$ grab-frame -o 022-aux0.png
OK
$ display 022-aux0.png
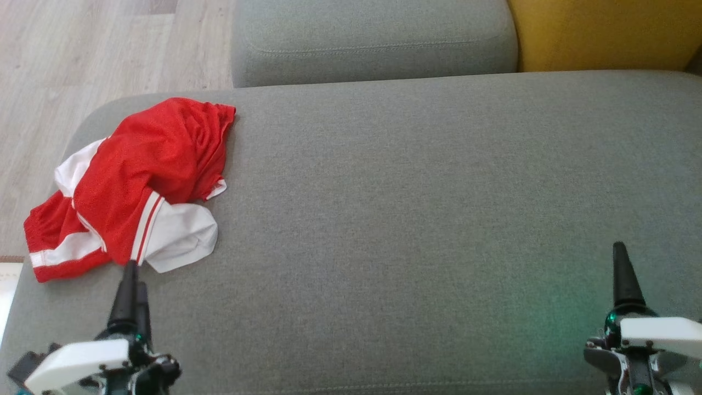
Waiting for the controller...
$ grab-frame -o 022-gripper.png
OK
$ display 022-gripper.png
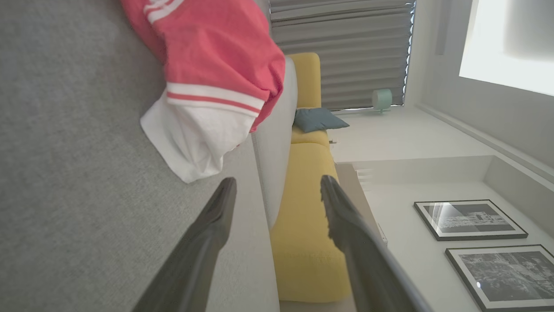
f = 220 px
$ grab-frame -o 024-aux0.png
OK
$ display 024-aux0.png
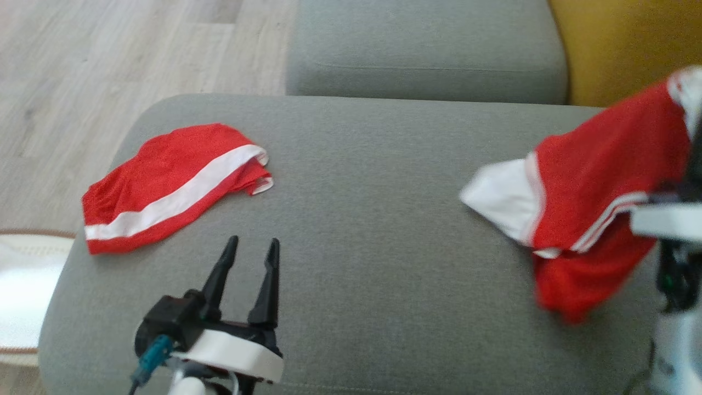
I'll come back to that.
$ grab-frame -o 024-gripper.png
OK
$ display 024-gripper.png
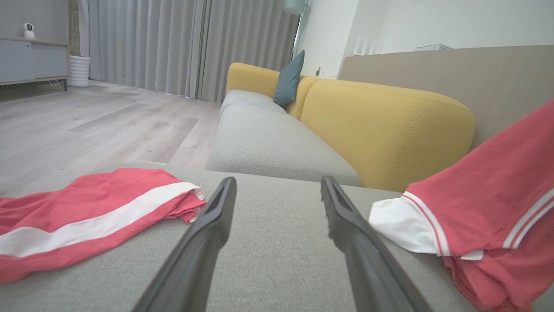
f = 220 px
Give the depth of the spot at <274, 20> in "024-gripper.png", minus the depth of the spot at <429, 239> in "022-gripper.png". 1.98 m.
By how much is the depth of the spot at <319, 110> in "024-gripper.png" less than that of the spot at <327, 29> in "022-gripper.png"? 1.91 m.
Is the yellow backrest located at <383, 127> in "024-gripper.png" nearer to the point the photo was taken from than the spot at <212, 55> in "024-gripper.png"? Yes.
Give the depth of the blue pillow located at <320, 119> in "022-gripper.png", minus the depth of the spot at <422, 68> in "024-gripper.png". 0.96 m.
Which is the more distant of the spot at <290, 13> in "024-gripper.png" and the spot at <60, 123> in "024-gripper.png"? The spot at <290, 13> in "024-gripper.png".
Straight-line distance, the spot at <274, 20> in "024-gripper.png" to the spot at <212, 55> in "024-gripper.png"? 1.11 m.
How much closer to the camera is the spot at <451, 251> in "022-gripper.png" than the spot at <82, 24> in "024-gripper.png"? 1.58 m.
